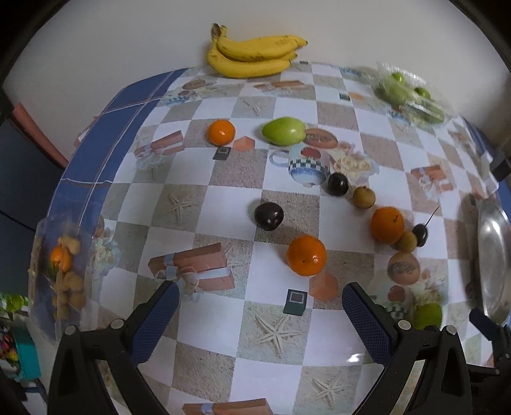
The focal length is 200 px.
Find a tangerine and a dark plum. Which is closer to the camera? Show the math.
Tangerine: pixel (306, 254), depth ~ 16.7 cm
Dark plum: pixel (268, 215), depth ~ 19.1 cm
Comparison: 16.7 < 19.1
Closer: tangerine
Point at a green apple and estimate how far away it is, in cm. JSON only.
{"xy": [284, 131], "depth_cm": 21.9}
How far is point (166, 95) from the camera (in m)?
0.33
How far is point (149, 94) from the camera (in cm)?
34.8
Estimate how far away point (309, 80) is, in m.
0.31
